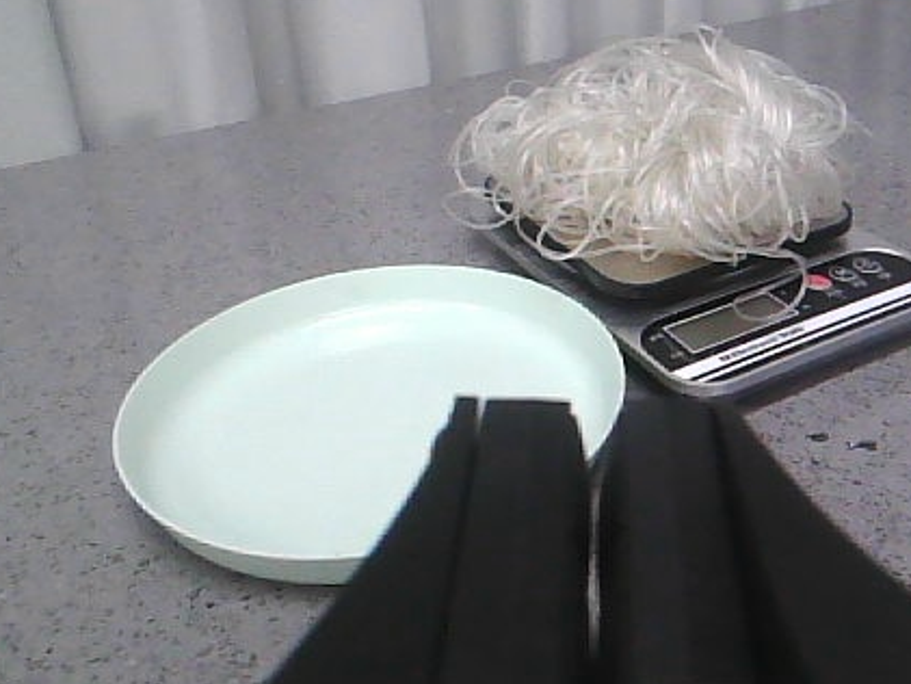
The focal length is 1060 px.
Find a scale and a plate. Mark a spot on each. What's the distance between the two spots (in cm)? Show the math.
Scale: pixel (713, 330), depth ≈ 42.1 cm
Plate: pixel (275, 433), depth ≈ 39.7 cm
Difference across the image ≈ 17.0 cm
Depth difference = 42.1 - 39.7 = 2.4 cm
Distance = √(difference across the image² + depth difference²) = √(17.0² + 2.4²) = 17.2 cm
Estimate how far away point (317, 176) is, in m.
0.637
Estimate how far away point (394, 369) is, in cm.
43.6
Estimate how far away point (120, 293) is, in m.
0.511
